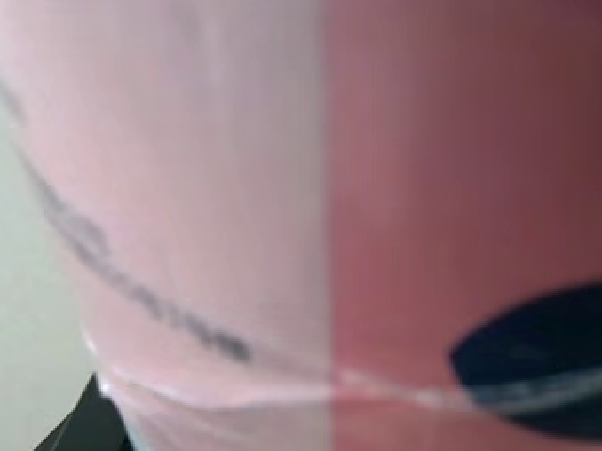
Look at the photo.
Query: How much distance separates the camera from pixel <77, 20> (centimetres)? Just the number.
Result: 6.7
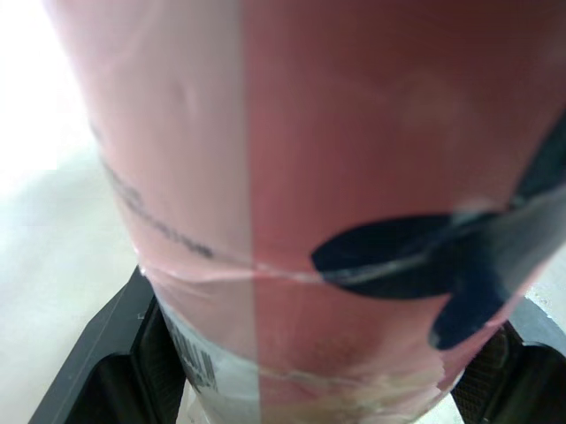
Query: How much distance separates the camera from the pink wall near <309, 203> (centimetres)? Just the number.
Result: 4.8
